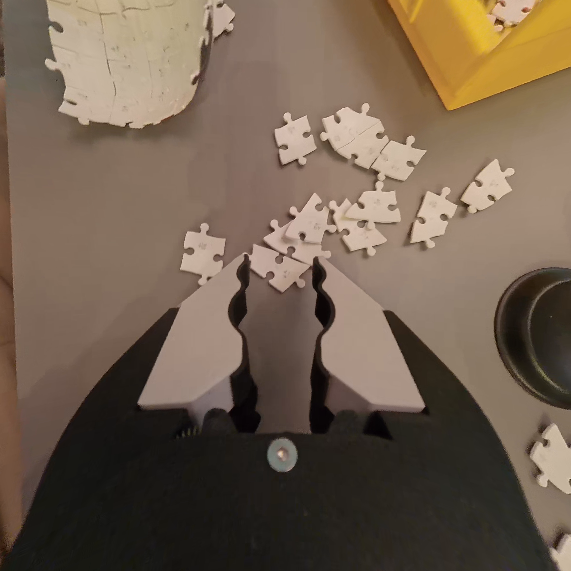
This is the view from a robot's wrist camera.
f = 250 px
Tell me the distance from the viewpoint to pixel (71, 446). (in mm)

53 millimetres

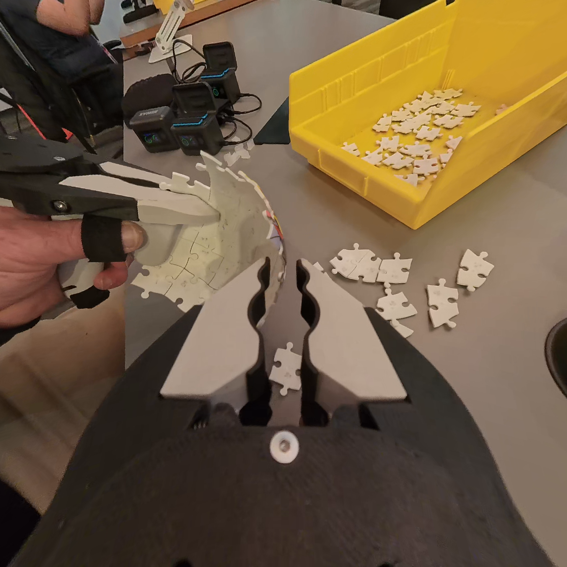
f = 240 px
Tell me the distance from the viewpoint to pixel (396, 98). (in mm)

358 millimetres

